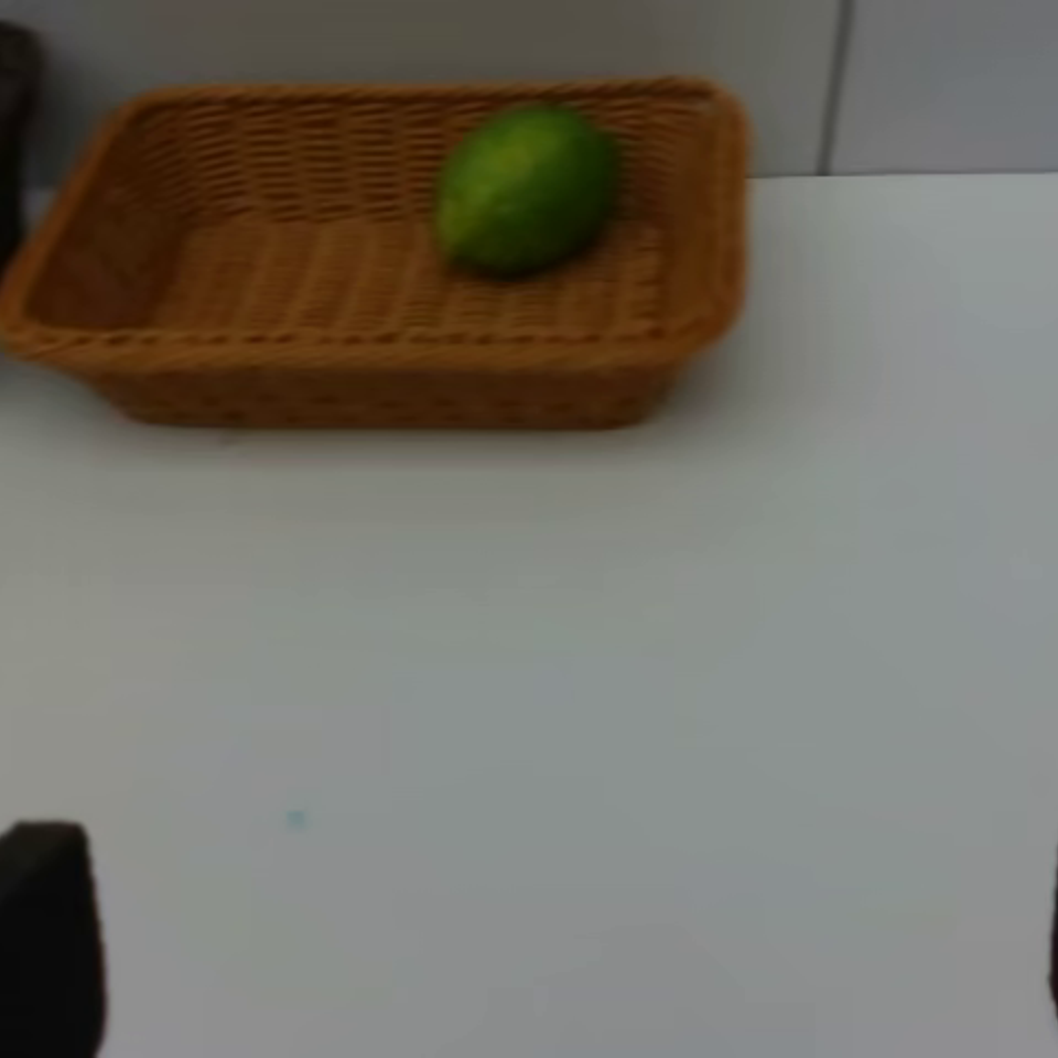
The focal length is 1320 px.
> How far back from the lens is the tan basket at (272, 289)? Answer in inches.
24.5 inches
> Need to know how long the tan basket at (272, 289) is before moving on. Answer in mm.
287 millimetres
